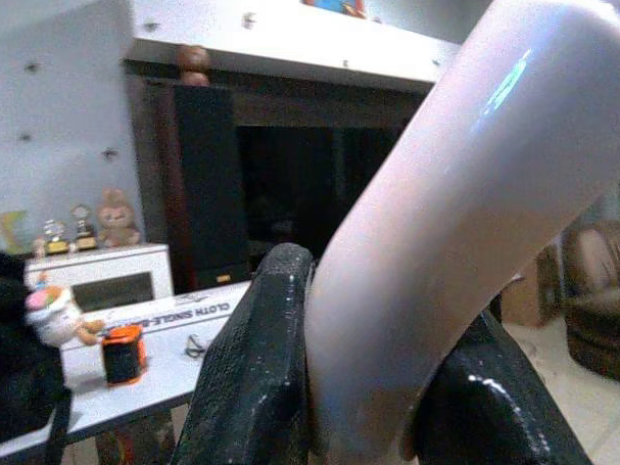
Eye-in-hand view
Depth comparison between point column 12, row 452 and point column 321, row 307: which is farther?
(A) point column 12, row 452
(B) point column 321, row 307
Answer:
A
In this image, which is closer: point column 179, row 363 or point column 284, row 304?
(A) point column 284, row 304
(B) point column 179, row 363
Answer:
A
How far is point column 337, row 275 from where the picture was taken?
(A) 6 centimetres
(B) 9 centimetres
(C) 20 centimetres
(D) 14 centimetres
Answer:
A
